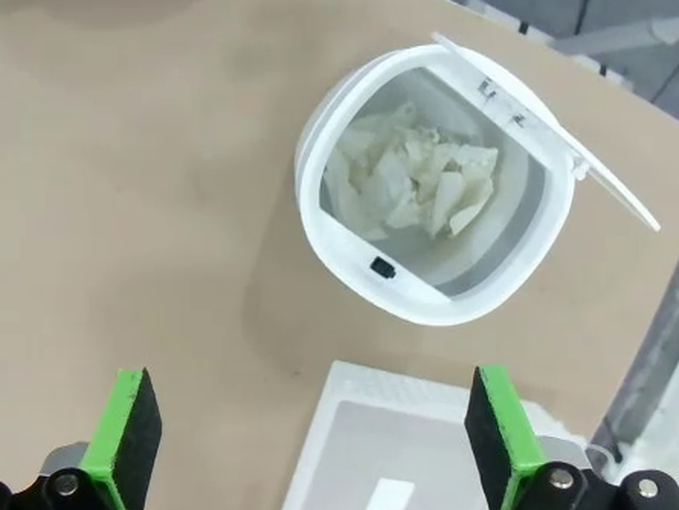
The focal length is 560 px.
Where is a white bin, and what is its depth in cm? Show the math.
Position in the image: (438, 296)
Endpoints: (359, 292), (548, 108)
Apparent size = sqrt((548 - 359)**2 + (292 - 108)**2) = 264 px
Real size ~ 13.4 cm
Depth = focal length * real size / apparent size = 560 * 13.4 / 264 = 28.4 cm
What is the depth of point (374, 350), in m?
0.432
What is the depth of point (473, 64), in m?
0.245
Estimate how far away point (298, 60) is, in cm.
36.5
